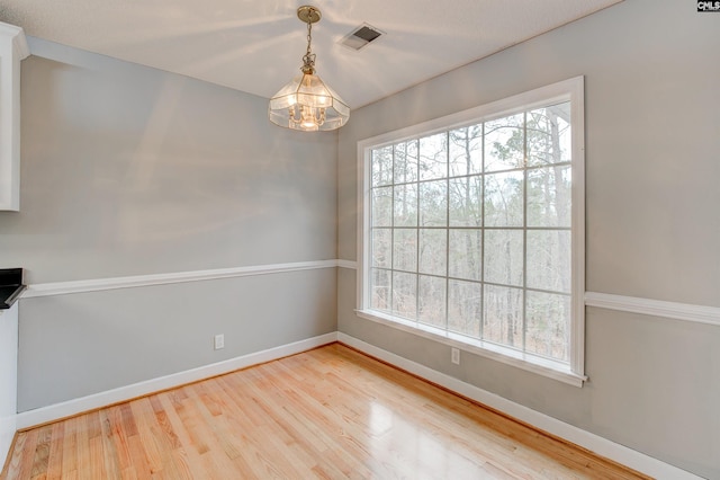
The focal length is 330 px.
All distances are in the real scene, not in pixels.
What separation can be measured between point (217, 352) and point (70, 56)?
8.08ft

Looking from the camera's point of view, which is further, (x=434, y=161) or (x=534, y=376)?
(x=434, y=161)

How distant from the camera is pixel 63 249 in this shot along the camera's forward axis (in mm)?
2258

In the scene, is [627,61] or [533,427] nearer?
[627,61]

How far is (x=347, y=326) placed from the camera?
12.1ft

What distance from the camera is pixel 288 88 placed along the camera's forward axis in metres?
1.65

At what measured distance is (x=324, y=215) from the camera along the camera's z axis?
3.66 m

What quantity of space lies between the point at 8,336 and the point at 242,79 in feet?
7.70

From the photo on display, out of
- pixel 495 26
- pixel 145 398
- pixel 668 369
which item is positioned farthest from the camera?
pixel 145 398

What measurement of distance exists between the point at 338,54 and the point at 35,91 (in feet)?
6.60

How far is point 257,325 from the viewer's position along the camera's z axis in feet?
10.4

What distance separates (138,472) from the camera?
179cm

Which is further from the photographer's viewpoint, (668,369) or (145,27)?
(145,27)

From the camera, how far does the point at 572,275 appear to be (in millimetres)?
1997

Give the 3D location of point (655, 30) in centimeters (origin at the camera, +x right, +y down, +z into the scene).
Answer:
(155, -109, 173)

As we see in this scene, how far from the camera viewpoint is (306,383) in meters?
2.79

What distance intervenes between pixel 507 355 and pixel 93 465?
2.59 metres

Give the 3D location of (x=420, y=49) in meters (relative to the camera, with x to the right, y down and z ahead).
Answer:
(0.42, -1.35, 2.33)

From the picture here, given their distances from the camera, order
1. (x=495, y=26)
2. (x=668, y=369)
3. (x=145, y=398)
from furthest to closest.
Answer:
(x=145, y=398) → (x=495, y=26) → (x=668, y=369)

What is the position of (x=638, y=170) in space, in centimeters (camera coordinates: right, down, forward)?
(151, -37, 178)

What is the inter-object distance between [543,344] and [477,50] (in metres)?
2.07

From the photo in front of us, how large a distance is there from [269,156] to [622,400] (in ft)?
10.6

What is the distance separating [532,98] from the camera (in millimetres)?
2164
